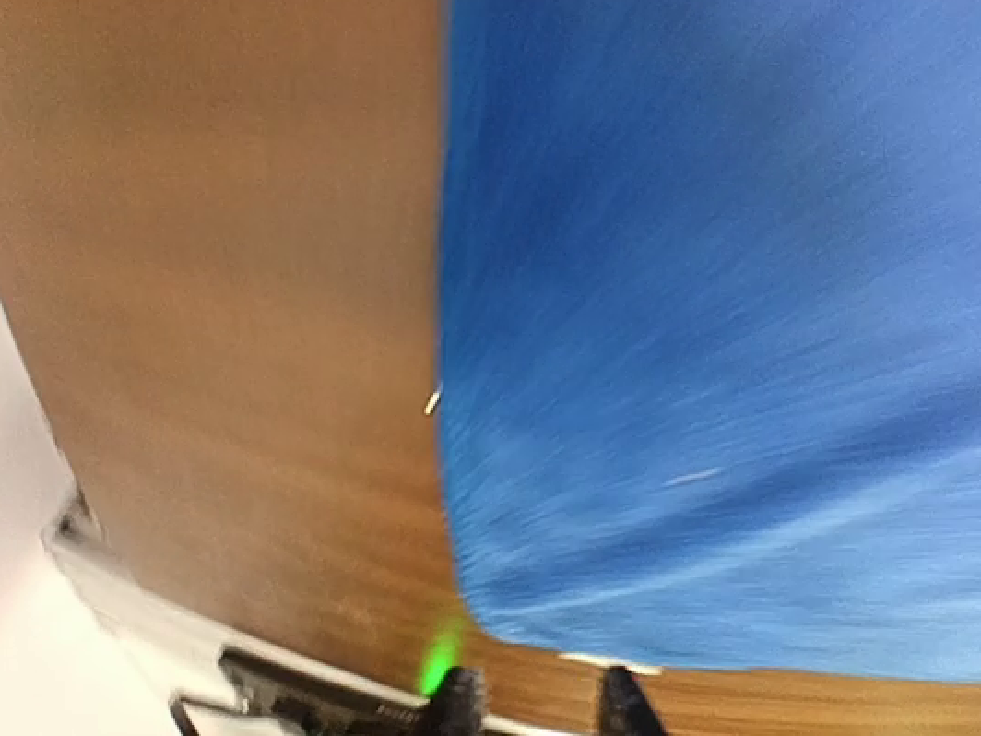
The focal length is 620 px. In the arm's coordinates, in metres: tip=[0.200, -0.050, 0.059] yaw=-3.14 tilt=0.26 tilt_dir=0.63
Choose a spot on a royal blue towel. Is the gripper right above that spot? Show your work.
Royal blue towel: at (775, 218)
Where the gripper would land: (587, 487)
Gap right in the image ≈ 0.029 m
Gap up in the image ≈ 0.065 m
Image right, in the arm's axes = (cos(yaw), sin(yaw)) = (cos(-3.14), sin(-3.14)) = (-1.000, -0.002)
Image up, in the arm's axes = (-sin(yaw), cos(yaw)) = (0.002, -1.000)
Move = gap right × image right + gap up × image up = 0.029 × (-1.000, -0.002) + 0.065 × (0.002, -1.000) = (-0.029, -0.065) m
Target = tip + move = (0.200, -0.050) + (-0.029, -0.065) = (0.171, -0.115) m
Length of the move = √((-0.029)² + (-0.065)²) = 0.071 m
Lined up (within 0.02 m)? 0.071 ≥ 0.02, so no
